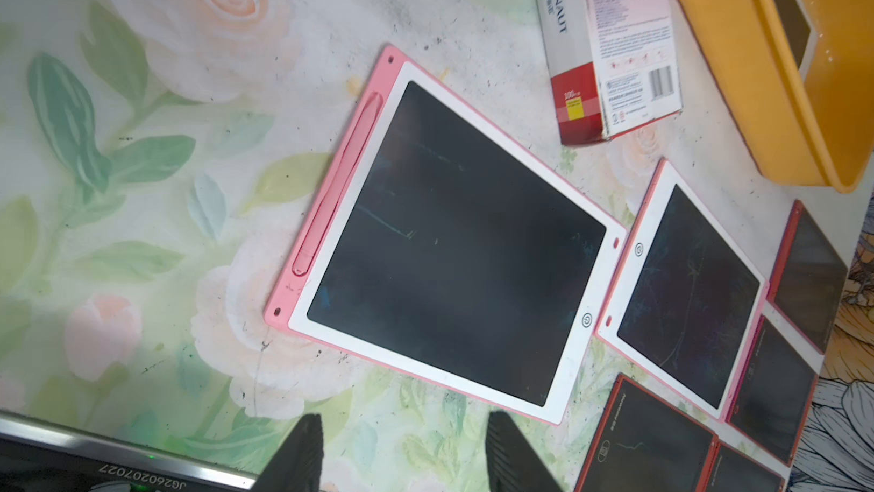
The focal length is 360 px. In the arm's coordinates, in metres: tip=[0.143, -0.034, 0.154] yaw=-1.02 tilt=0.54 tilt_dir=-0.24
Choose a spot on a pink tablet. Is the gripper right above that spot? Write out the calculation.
Pink tablet: pixel (455, 243)
Where the gripper would land: (316, 290)
Error right in the image: about 0.105 m
Error up in the image: about 0.024 m
Image right, in the arm's axes = (cos(yaw), sin(yaw)) = (cos(-1.02), sin(-1.02)) = (0.523, -0.852)
Image up, in the arm's axes = (-sin(yaw), cos(yaw)) = (0.852, 0.523)
Move = error right * image right + error up * image up = 0.105 * (0.523, -0.852) + 0.024 * (0.852, 0.523) = (0.075, -0.077) m
Goal = tip + move = (0.143, -0.034) + (0.075, -0.077) = (0.218, -0.111) m
Length of the move = sqrt(0.075^2 + (-0.077)^2) = 0.107 m
Lined up (within 0.02 m)? 0.107 >= 0.02, so no
